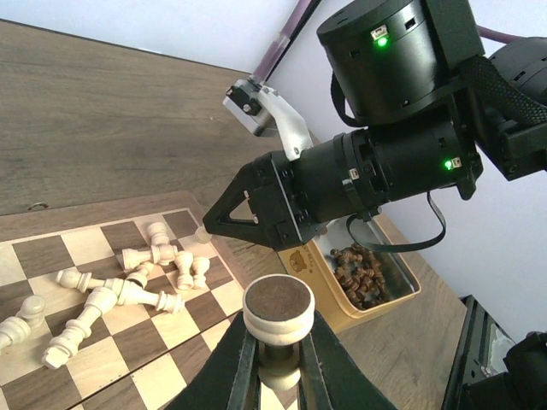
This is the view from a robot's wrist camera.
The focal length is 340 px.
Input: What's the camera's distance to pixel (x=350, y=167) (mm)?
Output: 217 mm
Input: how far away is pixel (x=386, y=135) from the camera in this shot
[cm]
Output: 20.9 cm
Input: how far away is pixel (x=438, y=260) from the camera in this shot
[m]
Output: 0.738 m
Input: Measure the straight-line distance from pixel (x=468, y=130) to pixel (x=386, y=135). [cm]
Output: 4.8 cm
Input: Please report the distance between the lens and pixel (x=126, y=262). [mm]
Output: 257 mm
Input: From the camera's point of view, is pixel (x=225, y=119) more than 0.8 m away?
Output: no
